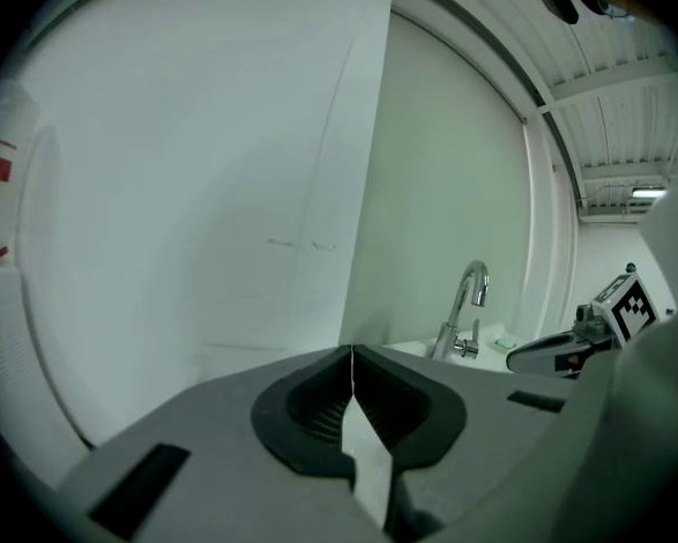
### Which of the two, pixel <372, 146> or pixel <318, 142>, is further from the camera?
pixel <372, 146>

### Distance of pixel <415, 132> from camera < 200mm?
no

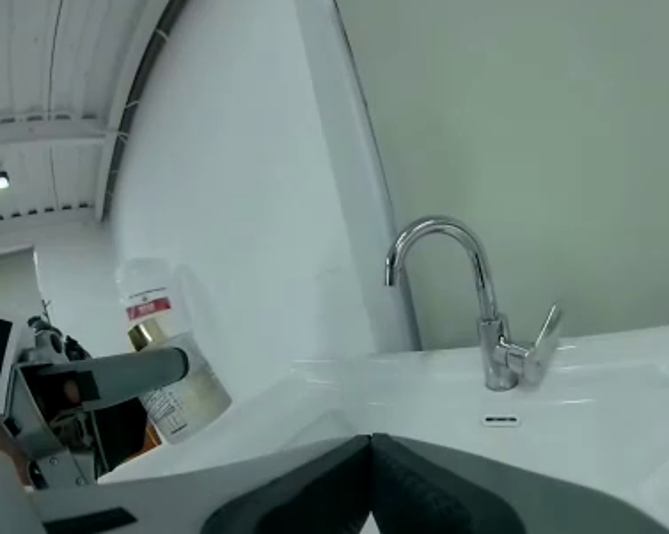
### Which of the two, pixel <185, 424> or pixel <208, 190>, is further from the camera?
pixel <208, 190>

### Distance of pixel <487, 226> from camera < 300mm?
no

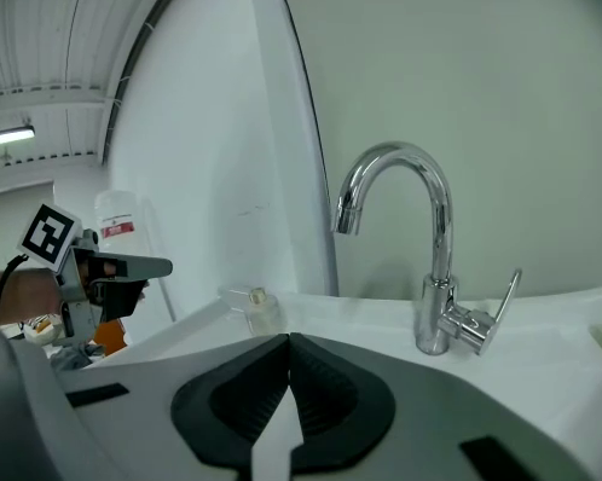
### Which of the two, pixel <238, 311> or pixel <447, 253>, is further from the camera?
pixel <238, 311>

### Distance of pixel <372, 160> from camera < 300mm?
yes

